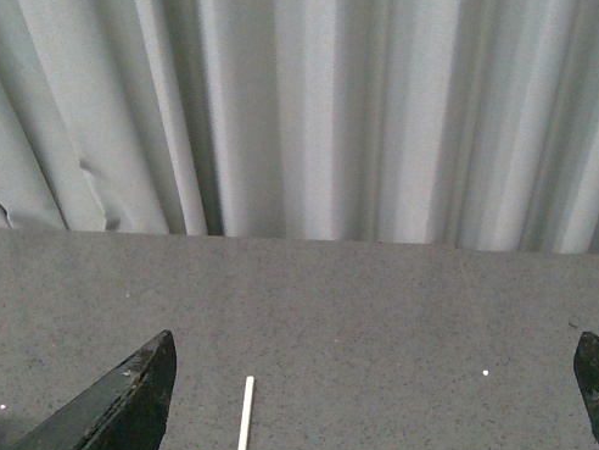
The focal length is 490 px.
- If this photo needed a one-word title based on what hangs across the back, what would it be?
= Curtain
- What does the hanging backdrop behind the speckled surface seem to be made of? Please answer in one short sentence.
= It seems to be made of fabric.
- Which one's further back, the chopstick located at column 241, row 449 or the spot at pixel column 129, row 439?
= chopstick located at column 241, row 449
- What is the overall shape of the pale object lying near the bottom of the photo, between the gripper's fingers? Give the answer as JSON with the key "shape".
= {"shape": "long thin stick"}
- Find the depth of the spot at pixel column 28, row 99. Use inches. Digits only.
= 25.1
